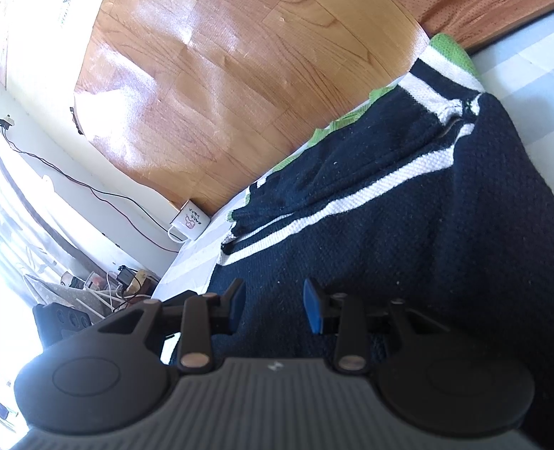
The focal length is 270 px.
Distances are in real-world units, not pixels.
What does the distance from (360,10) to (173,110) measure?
41.5 cm

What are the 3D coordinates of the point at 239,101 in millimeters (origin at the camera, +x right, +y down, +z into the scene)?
(-70, -231, 456)

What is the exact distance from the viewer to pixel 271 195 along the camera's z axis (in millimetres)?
317

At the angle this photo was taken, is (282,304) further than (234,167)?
No

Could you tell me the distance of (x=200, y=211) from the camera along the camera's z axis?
71.0 cm

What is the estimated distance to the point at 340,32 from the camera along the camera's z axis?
314 mm

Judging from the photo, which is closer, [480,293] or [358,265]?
[480,293]

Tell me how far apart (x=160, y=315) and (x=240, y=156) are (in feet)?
1.648

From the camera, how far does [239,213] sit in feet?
1.127

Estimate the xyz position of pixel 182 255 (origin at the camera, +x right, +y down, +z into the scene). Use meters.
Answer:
(-0.260, 0.084, 0.695)

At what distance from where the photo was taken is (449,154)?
0.446 ft

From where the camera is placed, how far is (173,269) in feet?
2.147

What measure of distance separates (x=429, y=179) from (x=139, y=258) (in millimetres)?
888

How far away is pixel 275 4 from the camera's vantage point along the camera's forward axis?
0.302 m

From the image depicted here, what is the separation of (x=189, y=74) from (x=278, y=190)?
326 millimetres

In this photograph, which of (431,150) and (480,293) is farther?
(431,150)

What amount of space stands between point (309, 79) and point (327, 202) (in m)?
0.279

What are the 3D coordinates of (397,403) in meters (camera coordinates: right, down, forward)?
(0.025, 0.037, 0.041)

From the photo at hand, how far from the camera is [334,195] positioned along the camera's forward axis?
224 millimetres

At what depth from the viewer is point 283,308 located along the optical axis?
0.165 m

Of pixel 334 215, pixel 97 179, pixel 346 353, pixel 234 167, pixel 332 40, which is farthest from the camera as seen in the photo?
pixel 97 179

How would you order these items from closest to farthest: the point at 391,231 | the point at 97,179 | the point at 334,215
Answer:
the point at 391,231 → the point at 334,215 → the point at 97,179

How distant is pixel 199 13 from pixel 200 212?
500mm
